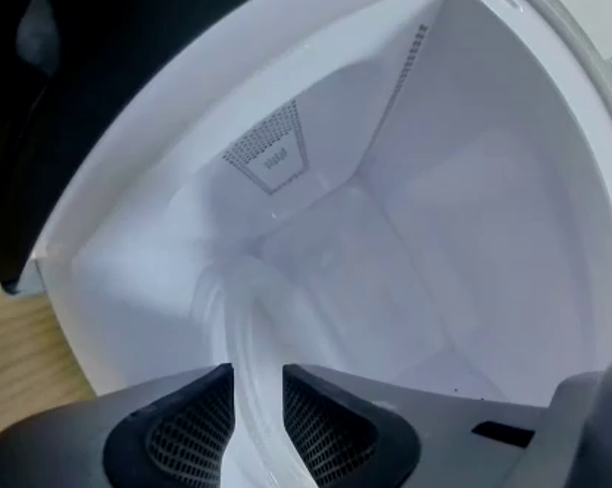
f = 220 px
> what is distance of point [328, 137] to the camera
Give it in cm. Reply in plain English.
The estimated depth of point [328, 137] from the camera is 17.4 centimetres.
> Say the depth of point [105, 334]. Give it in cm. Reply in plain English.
From the lens, point [105, 334] is about 6.2 centimetres away.
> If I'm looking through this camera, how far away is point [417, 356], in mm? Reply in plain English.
The distance from the camera to point [417, 356] is 301 millimetres.
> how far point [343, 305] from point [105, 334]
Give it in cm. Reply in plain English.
Going straight from point [343, 305] to point [105, 334] covers 28.5 centimetres.
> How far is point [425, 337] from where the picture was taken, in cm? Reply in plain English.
In camera coordinates, point [425, 337] has a depth of 29.8 centimetres.
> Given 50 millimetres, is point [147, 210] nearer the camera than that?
No
